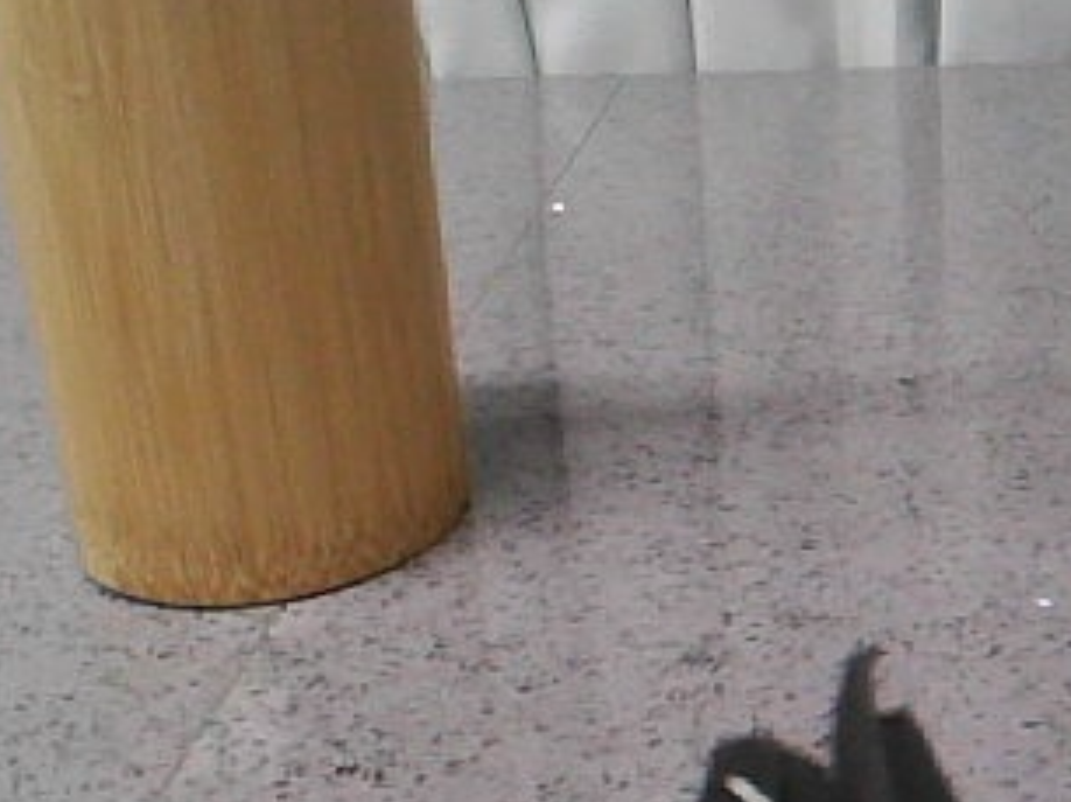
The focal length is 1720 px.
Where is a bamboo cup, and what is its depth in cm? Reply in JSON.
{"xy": [197, 43], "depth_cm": 29.8}
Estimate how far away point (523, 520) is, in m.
0.370
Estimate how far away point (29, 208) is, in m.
0.316
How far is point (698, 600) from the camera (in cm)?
33.5
